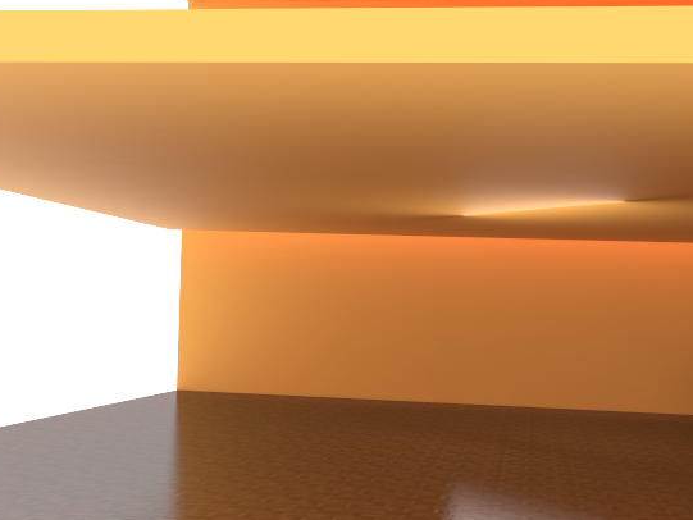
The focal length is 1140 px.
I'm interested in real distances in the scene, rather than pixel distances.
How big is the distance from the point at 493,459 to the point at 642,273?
4.84m

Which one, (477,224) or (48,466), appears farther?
(477,224)

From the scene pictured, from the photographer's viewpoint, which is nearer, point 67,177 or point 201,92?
point 201,92

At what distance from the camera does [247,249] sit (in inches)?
483

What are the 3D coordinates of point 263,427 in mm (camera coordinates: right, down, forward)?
(-653, 1309, 8833)

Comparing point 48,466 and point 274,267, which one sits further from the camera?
point 274,267

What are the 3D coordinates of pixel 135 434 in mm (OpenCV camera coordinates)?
(-1504, 1243, 8016)

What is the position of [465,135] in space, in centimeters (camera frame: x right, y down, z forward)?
(51, -54, 495)

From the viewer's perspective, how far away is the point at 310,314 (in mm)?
12128

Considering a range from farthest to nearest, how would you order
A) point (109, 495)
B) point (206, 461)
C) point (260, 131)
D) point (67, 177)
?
point (67, 177), point (206, 461), point (109, 495), point (260, 131)

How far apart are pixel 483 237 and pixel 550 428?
2.55m

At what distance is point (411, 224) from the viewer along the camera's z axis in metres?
10.1

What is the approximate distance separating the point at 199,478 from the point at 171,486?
31 centimetres

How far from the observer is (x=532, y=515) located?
5.31 meters

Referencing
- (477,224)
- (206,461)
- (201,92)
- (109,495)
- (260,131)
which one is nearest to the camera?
(201,92)

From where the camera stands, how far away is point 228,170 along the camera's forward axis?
21.6 feet

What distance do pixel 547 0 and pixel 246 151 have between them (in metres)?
6.99

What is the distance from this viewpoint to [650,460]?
7577 mm

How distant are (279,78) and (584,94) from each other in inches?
41.2

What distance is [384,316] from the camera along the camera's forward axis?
11994mm

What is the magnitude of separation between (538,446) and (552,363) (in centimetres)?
360

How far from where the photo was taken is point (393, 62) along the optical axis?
3.57 m

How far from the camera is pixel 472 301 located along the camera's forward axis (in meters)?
11.9
